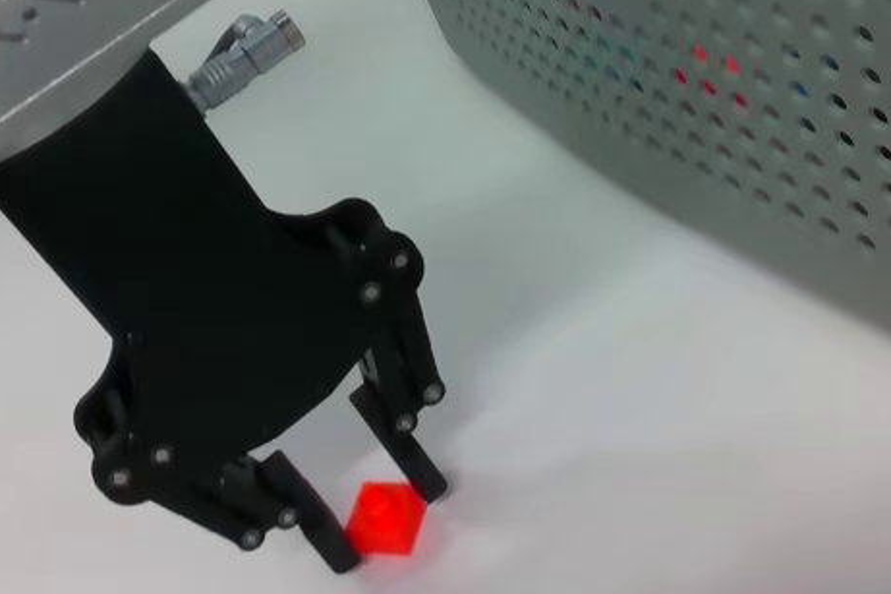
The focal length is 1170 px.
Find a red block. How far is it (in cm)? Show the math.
Pixel: (387, 517)
Opposite edges: (350, 519), (424, 519)
Apparent span = 424 - 350 = 74 px
Actual span: about 1.9 cm
Distance = focal length * actual span / apparent span = 1170 * 1.9 / 74 = 30.0 cm
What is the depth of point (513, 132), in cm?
42.5
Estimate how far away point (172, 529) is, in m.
0.339
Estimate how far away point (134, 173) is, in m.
0.210
